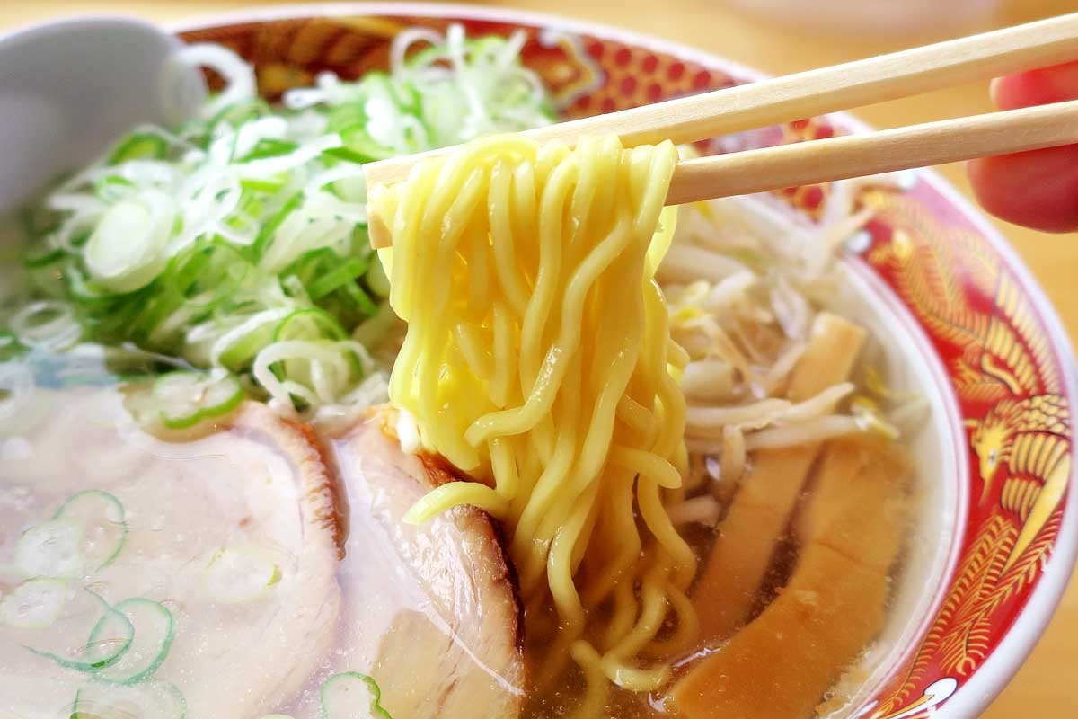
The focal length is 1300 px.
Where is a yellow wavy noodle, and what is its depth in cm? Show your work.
Position in the image: (552, 386)
Edge pixels: (496, 140), (625, 687)
Span in pixels = √((625 − 496)² + (687 − 140)²) = 562 px
Real span ≈ 9.0 cm
Distance from the camera = focal length × real span ÷ span in pixels = 1300 × 9.0 ÷ 562 = 20.8 cm
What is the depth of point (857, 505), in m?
0.249
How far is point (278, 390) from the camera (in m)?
0.243
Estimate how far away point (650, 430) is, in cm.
21.5
